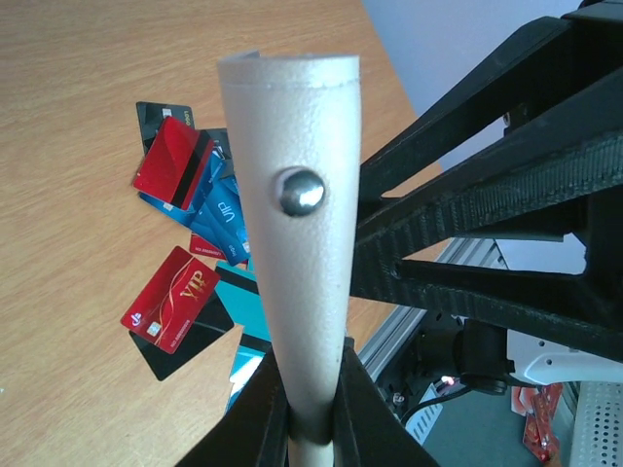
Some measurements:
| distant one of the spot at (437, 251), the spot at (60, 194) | the spot at (437, 251) |
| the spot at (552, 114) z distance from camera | 7.2 cm |
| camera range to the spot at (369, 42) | 61.8 cm |
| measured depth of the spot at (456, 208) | 7.7 cm |
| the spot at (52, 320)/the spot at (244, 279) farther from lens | the spot at (244, 279) |
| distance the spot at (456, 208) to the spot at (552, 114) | 2.5 cm |
